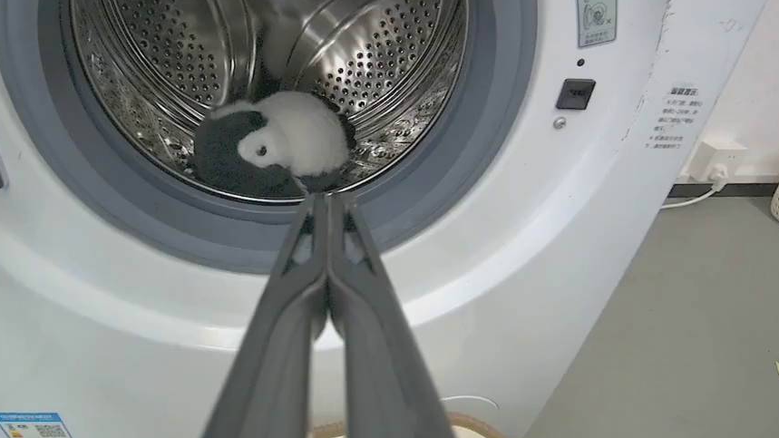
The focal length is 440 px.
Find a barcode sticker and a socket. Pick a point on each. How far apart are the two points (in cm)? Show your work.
Barcode sticker: pixel (38, 435), depth ≈ 45.9 cm
Socket: pixel (719, 150), depth ≈ 95.5 cm
Gap in the image plane ≈ 122.4 cm
Depth gap = 95.5 - 45.9 = 49.6 cm
Total distance = √(gap in the image plane² + depth gap²) = √(122.4² + 49.6²) = 132.1 cm
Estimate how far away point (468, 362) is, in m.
0.44
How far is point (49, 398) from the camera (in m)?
0.42
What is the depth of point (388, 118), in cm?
70.0
